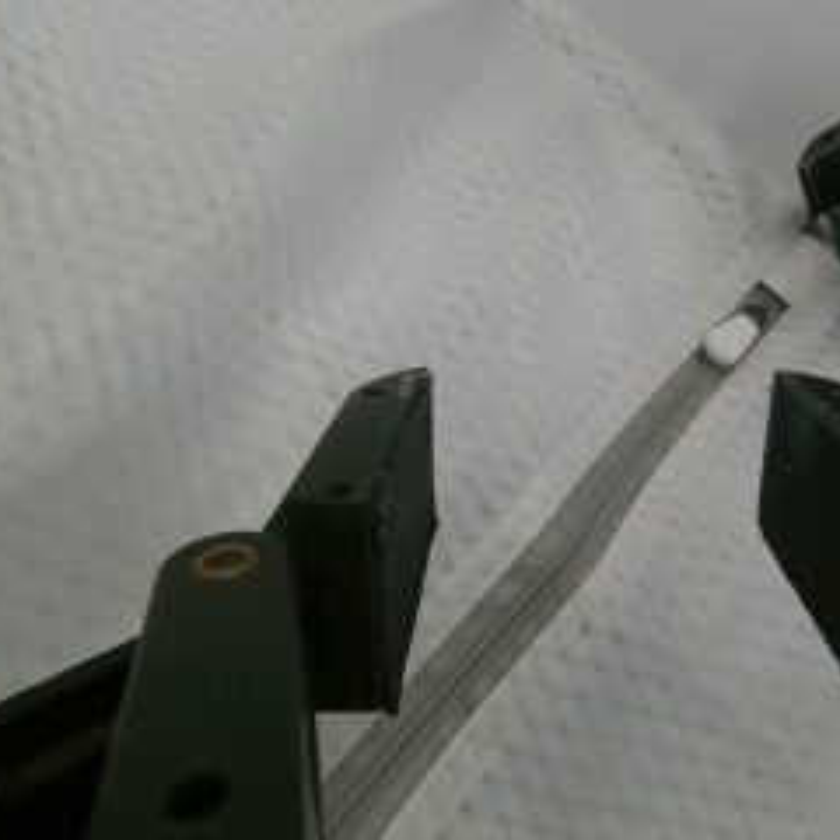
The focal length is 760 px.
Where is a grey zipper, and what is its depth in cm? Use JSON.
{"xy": [379, 775], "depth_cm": 13.9}
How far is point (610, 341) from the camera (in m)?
0.198
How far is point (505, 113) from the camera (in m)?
0.218
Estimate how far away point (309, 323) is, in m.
0.168
